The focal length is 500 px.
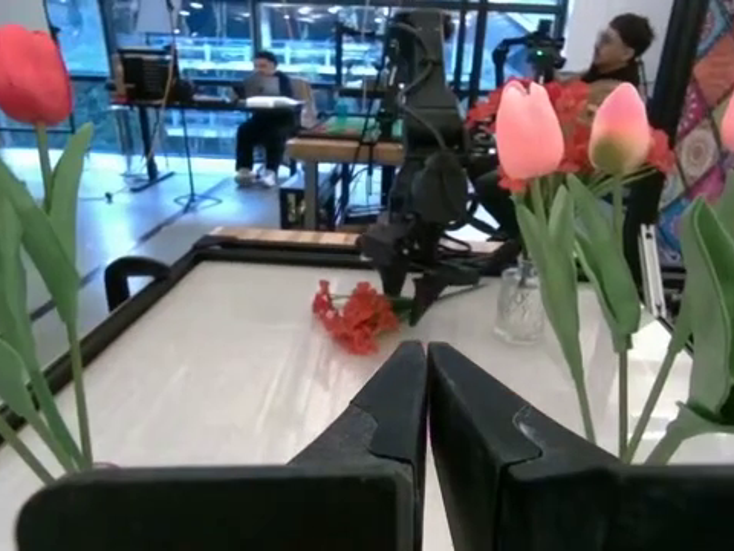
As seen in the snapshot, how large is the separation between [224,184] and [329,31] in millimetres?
1518

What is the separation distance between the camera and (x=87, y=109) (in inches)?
167.06

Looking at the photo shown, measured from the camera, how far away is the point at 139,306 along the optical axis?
0.674 metres

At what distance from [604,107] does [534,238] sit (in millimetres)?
94

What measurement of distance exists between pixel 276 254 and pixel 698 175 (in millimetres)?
3050

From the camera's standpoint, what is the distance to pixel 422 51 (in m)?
0.625

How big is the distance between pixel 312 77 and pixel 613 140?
3.834 meters

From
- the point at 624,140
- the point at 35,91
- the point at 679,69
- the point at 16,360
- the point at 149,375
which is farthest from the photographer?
the point at 679,69

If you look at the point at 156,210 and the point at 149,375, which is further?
the point at 156,210

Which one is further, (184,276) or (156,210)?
(156,210)

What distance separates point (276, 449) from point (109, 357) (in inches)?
10.20

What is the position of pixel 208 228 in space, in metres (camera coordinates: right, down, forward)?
(-1.071, -0.315, 3.384)

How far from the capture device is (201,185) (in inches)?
167.15

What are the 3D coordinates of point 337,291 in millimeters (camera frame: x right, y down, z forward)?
(-45, 25, 754)

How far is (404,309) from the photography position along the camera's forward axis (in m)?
0.682

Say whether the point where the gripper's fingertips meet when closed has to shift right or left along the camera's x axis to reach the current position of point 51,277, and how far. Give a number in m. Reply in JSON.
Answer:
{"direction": "left", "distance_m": 0.171}

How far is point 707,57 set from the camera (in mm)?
2834

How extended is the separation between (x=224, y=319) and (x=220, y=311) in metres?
0.022

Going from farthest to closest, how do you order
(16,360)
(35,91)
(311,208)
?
(311,208), (35,91), (16,360)

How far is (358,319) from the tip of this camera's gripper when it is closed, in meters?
0.515

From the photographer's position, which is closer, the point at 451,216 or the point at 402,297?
the point at 451,216

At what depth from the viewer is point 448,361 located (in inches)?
3.67

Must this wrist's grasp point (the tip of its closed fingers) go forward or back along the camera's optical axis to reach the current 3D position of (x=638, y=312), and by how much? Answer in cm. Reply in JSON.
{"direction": "forward", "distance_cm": 16.6}

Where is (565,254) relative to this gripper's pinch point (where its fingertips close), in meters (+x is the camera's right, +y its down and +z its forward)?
(0.091, -0.031, 0.149)

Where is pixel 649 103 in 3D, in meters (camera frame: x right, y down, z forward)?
(0.417, -0.254, 0.719)

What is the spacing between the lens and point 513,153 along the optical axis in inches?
9.62

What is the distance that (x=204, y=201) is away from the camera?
3.948 metres
